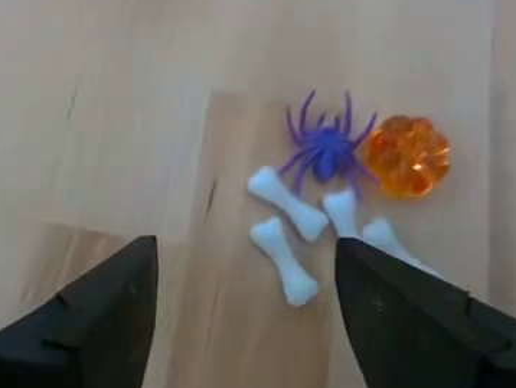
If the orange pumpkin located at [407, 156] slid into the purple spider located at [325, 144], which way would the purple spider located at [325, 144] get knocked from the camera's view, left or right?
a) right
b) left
b
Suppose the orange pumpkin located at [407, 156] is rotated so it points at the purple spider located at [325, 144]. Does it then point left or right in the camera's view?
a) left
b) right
a
